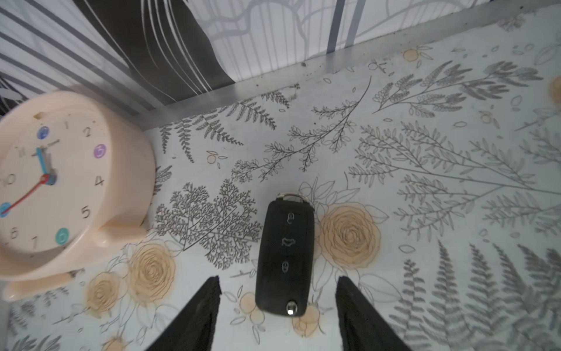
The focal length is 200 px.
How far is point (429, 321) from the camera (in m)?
0.12
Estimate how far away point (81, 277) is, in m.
0.16
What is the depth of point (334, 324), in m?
0.12
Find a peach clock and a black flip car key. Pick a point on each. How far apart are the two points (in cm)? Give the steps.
Peach clock: at (61, 182), depth ≈ 14.2 cm
Black flip car key: at (285, 257), depth ≈ 12.0 cm
Gap across the image ≈ 16.7 cm
Depth gap = 14.2 - 12.0 = 2.2 cm
Distance = √(gap across the image² + depth gap²) = √(16.7² + 2.2²) = 16.8 cm
